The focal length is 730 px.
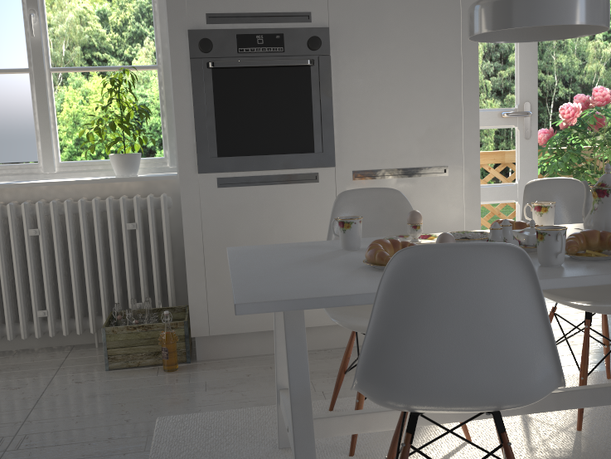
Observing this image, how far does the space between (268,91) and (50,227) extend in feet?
4.35

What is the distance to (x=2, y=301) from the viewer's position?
12.1 feet

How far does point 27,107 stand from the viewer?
3.80 m

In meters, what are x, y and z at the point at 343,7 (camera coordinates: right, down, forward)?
(0.17, -0.97, 3.24)

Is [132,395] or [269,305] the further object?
[132,395]

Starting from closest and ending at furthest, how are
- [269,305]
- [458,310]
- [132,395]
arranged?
1. [458,310]
2. [269,305]
3. [132,395]

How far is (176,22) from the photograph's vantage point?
3159mm

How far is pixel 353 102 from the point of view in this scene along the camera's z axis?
10.8ft

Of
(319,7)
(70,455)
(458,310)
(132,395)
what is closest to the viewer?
(458,310)

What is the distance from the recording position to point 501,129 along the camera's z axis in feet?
43.0

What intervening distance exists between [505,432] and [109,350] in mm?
2174

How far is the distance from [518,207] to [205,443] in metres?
2.61

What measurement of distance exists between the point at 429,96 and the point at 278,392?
65.5 inches

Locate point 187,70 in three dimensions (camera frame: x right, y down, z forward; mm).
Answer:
(-502, -677, 3190)

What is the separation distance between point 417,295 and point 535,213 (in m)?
1.07

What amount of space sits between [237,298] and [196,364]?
1.82 m

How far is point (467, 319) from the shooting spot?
1409mm

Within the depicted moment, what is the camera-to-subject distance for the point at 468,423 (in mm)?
2474

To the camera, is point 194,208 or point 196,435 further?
point 194,208

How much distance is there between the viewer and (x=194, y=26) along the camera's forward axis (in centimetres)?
317

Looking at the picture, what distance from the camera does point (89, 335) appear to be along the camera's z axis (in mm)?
3788

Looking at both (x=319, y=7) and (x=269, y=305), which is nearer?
(x=269, y=305)

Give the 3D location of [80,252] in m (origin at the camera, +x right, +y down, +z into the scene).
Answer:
(-1.12, 0.12, 3.73)
